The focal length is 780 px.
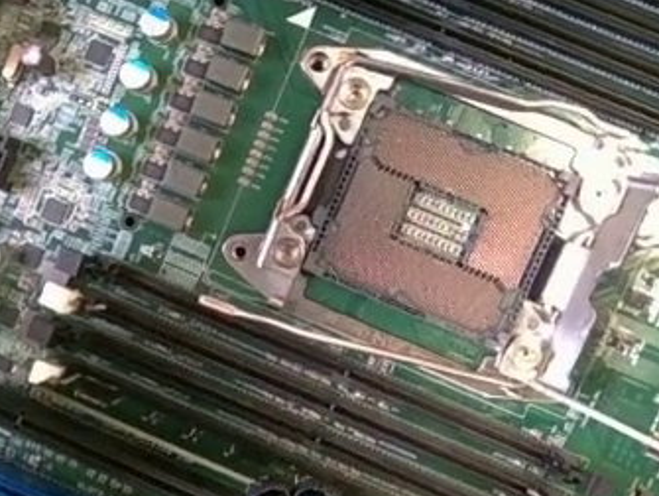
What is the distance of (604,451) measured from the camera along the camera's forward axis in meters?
0.218

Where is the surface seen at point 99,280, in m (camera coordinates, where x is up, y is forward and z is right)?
(-0.009, 0.202, -0.061)

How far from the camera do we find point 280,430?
21.1 centimetres

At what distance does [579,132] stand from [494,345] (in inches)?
2.39

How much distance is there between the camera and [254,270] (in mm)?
213

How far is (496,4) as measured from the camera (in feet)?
0.701

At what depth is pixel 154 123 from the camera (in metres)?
0.214

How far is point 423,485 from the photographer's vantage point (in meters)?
0.211

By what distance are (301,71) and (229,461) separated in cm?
11.0

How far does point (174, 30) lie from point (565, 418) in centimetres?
15.1

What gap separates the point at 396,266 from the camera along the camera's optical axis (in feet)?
0.703

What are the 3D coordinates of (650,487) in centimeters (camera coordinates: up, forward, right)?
(-6.5, 21.8, 8.7)

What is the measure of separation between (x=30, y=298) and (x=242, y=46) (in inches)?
3.63

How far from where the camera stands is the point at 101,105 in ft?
0.702

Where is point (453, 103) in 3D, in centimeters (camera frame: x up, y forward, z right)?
(3.9, 21.7, 3.3)

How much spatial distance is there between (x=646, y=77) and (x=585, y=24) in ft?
0.069

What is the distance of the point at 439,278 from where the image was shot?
0.704ft

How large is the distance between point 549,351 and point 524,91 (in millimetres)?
70
